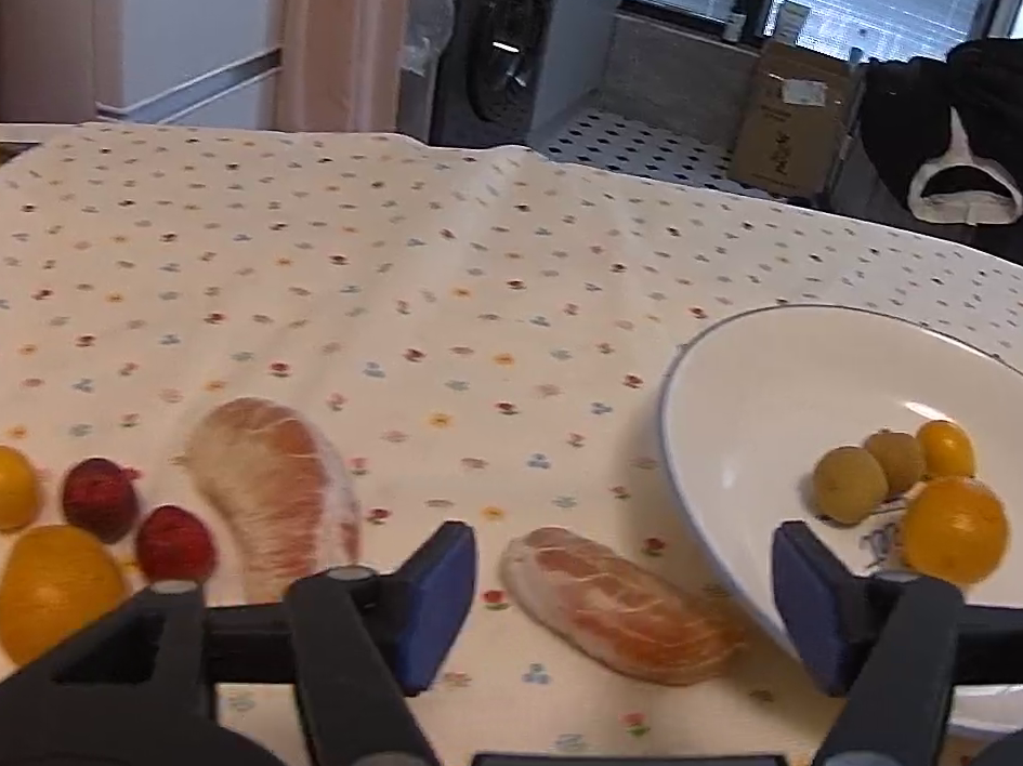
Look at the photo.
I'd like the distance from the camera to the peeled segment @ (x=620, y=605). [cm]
21.1 cm
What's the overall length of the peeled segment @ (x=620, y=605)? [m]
0.072 m
